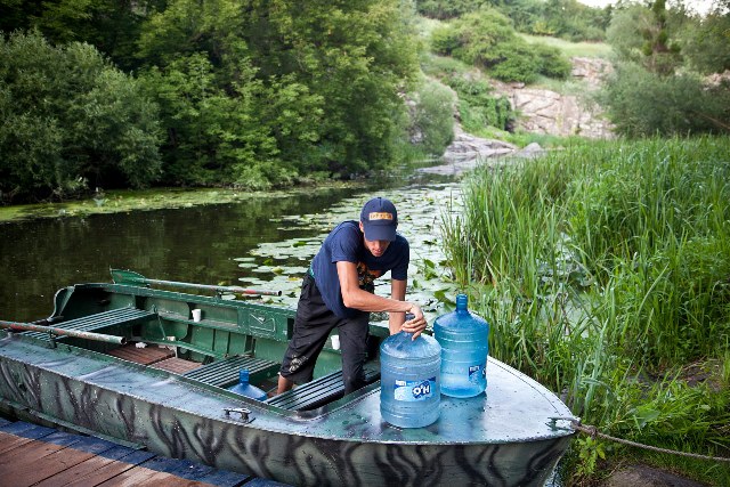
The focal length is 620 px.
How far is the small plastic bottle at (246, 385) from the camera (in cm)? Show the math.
Opposite edges: (238, 380), (267, 397)
Actual span ≈ 22.2 cm
Span in the image = √((267 - 238)² + (397 - 380)²) = 34 px
Distance = focal length × actual span / span in the image = 620 × 22.2 / 34 = 404.8 cm
